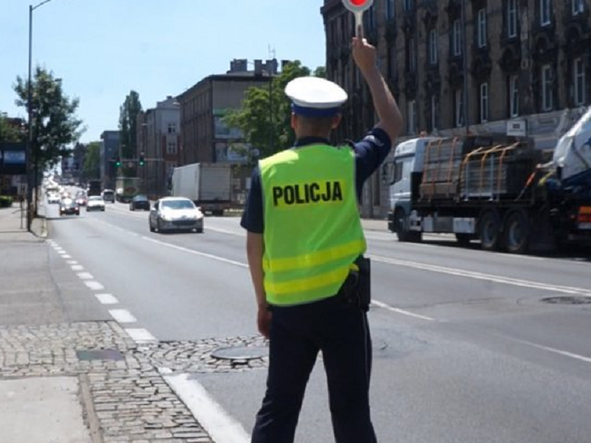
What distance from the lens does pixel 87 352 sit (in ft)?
35.3

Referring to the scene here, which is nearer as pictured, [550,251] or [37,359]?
[37,359]

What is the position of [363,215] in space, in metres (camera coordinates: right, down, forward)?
(3.93, -0.35, 64.11)

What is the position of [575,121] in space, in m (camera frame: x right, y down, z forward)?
(6.38, -2.28, 25.26)

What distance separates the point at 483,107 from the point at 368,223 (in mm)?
9831

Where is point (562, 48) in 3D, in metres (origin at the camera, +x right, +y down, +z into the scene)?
(9.75, -6.32, 40.49)

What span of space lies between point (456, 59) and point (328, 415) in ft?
147

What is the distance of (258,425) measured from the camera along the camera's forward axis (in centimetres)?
462

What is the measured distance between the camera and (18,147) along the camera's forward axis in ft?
184

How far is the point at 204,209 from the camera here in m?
79.0

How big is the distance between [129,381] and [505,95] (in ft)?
127

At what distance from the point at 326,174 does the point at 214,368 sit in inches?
220

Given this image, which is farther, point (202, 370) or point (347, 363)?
point (202, 370)

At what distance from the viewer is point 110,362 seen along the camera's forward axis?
10.1m

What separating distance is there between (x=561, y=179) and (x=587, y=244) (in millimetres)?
2381

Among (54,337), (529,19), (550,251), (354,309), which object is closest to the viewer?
(354,309)

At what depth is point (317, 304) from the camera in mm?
4461

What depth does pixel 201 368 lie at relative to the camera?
9863 mm

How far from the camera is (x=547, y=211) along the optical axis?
2559 centimetres

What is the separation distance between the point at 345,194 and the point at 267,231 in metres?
0.35

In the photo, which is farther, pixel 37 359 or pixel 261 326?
pixel 37 359

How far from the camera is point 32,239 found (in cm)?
4001

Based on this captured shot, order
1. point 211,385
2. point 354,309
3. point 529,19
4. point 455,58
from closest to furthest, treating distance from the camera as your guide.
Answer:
point 354,309 < point 211,385 < point 529,19 < point 455,58
